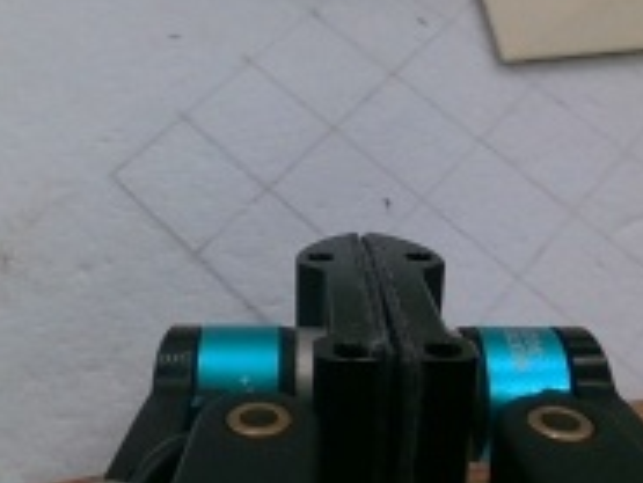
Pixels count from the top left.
[request] Find the distance between the spot at pixel (286, 300) and the camera. A rough figure will do.
[reply] 5 inches.
[request] depth from camera for the spot at pixel (616, 272)
[A] 2 inches
[B] 6 inches
[C] 4 inches
[reply] [B] 6 inches
[request] Depth-wise, which is further back, the spot at pixel (33, 481) or the spot at pixel (217, 137)?
[A] the spot at pixel (217, 137)
[B] the spot at pixel (33, 481)
[reply] [A] the spot at pixel (217, 137)
[request] I'd like the distance from the camera to the spot at pixel (262, 15).
[A] 1 inch
[B] 4 inches
[C] 7 inches
[D] 2 inches
[reply] [C] 7 inches
[request] Let me know the depth of the spot at pixel (85, 175).
[A] 6 inches
[B] 21 inches
[C] 3 inches
[D] 11 inches
[reply] [A] 6 inches
[request] Report the depth value at the spot at pixel (536, 144).
[A] 21 inches
[B] 11 inches
[C] 3 inches
[D] 6 inches
[reply] [D] 6 inches
[request] what's the real distance the spot at pixel (536, 144) to the spot at pixel (33, 481)
[A] 5 inches
[B] 7 inches
[C] 11 inches
[reply] [A] 5 inches
